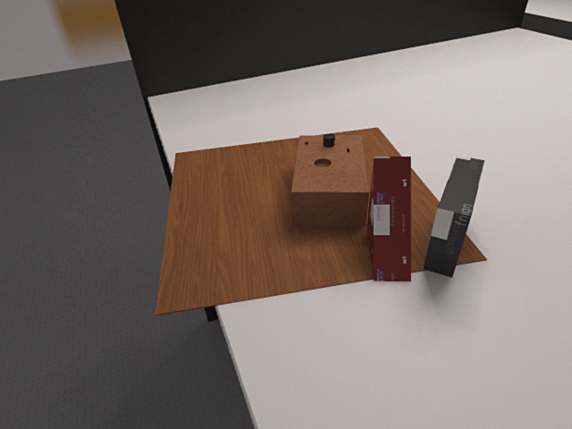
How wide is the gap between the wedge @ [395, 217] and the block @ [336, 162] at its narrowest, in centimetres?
1.0
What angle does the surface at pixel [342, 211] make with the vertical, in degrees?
0
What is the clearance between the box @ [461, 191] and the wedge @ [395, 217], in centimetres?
1.7
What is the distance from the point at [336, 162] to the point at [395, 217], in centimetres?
14.1
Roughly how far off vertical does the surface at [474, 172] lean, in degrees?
90
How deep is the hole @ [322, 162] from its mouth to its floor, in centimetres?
0.8
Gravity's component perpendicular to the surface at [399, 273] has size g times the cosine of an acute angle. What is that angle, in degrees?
52
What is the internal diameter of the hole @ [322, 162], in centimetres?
2.4
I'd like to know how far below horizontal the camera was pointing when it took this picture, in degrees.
38
